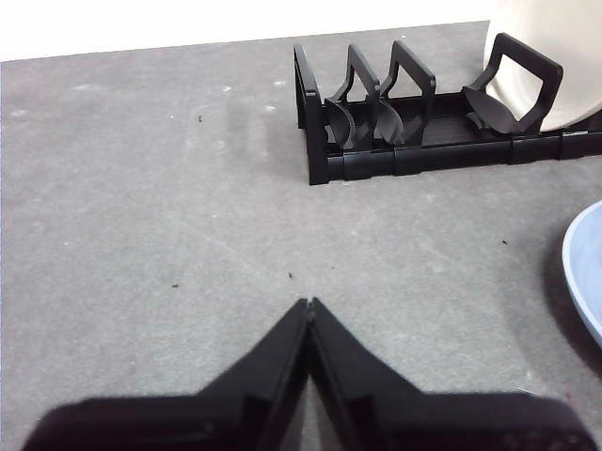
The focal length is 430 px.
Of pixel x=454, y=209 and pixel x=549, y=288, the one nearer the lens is pixel x=549, y=288.
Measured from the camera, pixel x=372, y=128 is 368 mm away.
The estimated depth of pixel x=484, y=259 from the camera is 279 mm.
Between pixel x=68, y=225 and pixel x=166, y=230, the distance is 77 mm.
